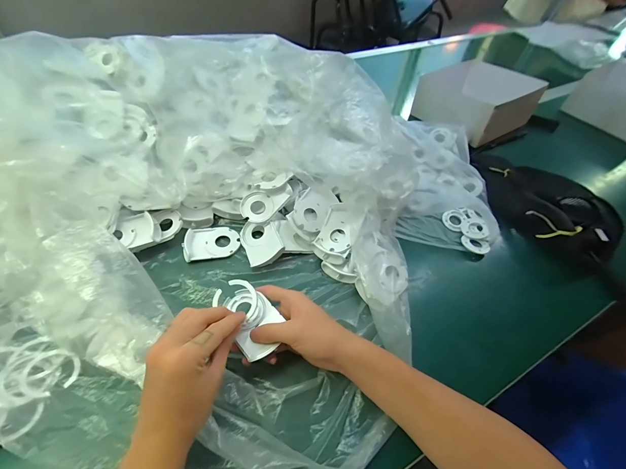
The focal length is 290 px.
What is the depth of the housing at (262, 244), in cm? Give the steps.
Endpoints: (262, 223), (262, 266)
True size ≈ 6.6 cm
Size in the image = 266 − 223 = 43 px
Distance from the camera = focal length × true size / size in the image = 290 × 6.6 / 43 = 44.5 cm
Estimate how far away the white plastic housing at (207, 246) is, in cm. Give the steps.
Endpoints: (182, 246), (240, 239)
True size ≈ 9.0 cm
Size in the image = √((240 − 182)² + (246 − 239)²) = 58 px
Distance from the camera = focal length × true size / size in the image = 290 × 9.0 / 58 = 45.0 cm
